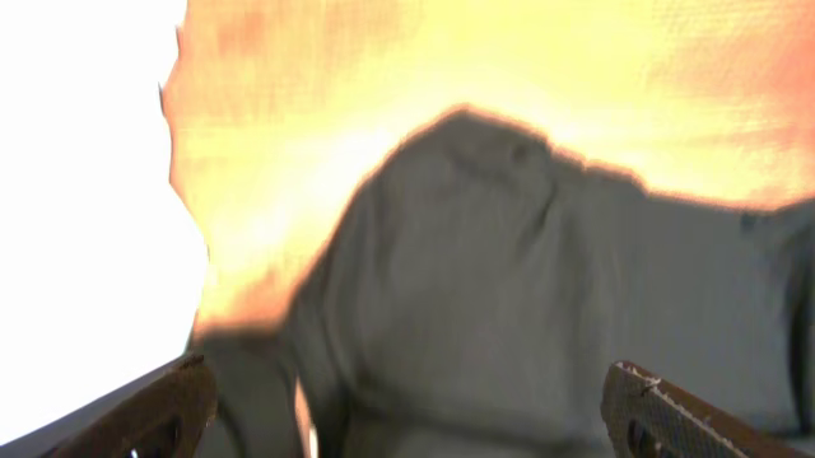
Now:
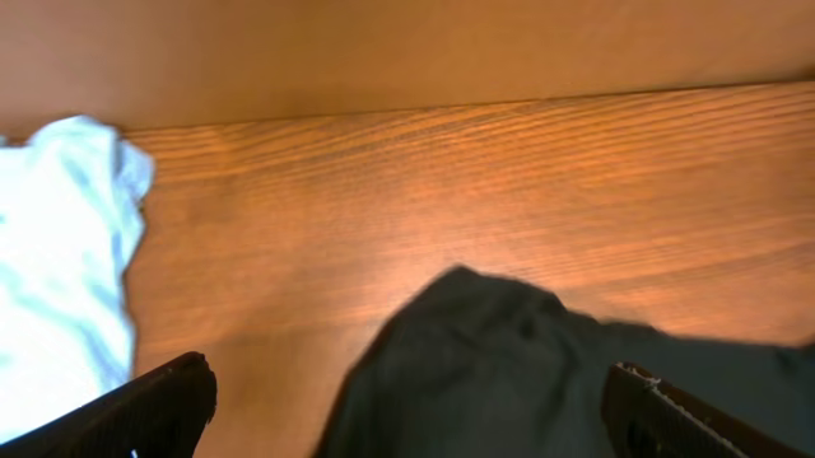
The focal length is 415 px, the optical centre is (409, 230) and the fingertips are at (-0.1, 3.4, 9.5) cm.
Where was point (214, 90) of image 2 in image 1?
out of view
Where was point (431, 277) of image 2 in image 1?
[436, 116]
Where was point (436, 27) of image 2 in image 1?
out of view
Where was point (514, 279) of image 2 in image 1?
[514, 126]
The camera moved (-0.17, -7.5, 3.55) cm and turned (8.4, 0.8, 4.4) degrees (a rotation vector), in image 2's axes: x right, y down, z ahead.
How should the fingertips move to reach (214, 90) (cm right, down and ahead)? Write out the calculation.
Same point in image 1: out of view, so can't triangulate
Depth by eye ≈ 28.0 cm
Right of the camera ≈ -13.3 cm
Down from the camera ≈ -9.5 cm
Offset = (right, down, depth) - fingertips = (-13.3, -9.5, 28.0) - (-0.1, 3.4, 9.5) = (-13.2, -12.9, 18.5) cm
Is that point where the fingertips would close? no
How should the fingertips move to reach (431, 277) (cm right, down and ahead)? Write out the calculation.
Same point in image 1: (436, 116)
Lens distortion: small
Without the rotation = (436, 116) rotated by (-8.4, -0.8, -4.4) degrees = (423, 178)
Shift in y = 178 - 277 = -99 px
Pixels from centre = 178 - 230 = -52 px
Depth = (focal length × move down - pixels from centre × move ahead) / shift = (415 × (-7.5) - (-52) × 3.55) / (-99) = (-3112.5 - (-184.6)) / (-99) = -2927.9 / (-99) = 29.6 cm
Right of the camera = (x - centre x) × depth / focal length = (431 - 409) × 29.6 / 415 = 1.6 cm
Down from the camera = (y - centre y) × depth / focal length = (277 - 230) × 29.6 / 415 = 3.4 cm
Offset = (right, down, depth) - fingertips = (1.6, 3.4, 29.6) - (-0.1, 3.4, 9.5) = (1.7, 0.0, 20.1) cm
Is that point where the fingertips would close? no
